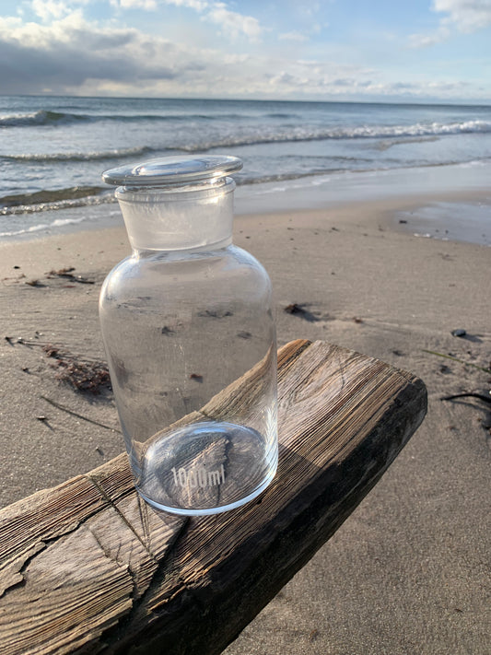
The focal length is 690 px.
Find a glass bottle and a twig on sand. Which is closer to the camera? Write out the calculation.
Glass bottle: at (191, 339), depth: about 42.0 cm
Twig on sand: at (78, 415), depth: about 69.7 cm
Depths: 42.0 < 69.7
Answer: glass bottle
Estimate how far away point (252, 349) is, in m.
0.425
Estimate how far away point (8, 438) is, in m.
0.648
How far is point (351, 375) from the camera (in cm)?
51.0
